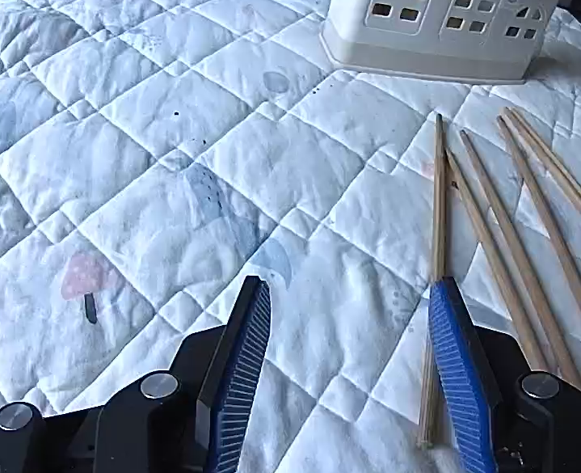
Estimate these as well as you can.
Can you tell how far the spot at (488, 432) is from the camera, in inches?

About 2.9 in.

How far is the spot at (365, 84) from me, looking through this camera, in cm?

About 35.5 cm.

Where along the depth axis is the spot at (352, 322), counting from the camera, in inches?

About 8.7 in.

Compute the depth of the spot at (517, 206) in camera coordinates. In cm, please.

About 29.4 cm.

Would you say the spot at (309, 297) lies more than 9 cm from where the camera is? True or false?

True.

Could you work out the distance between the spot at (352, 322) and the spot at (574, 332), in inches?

About 4.8 in.

